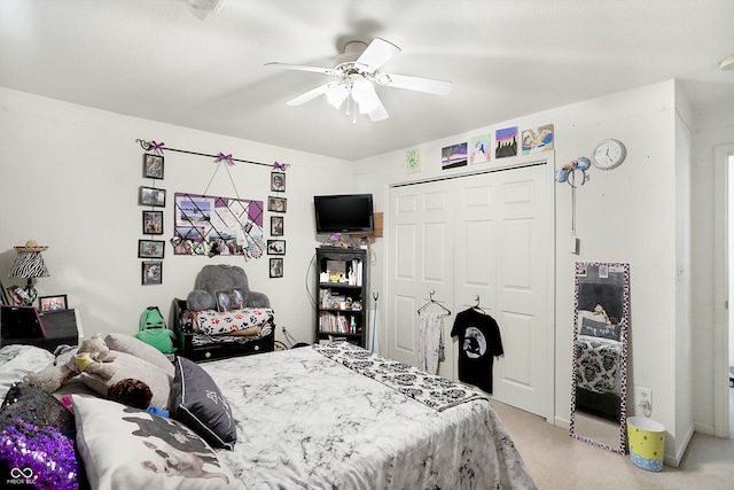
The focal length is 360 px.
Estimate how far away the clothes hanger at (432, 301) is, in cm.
395.1
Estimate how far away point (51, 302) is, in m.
2.857
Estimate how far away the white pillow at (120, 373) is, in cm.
151.6
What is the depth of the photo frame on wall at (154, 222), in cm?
340.4
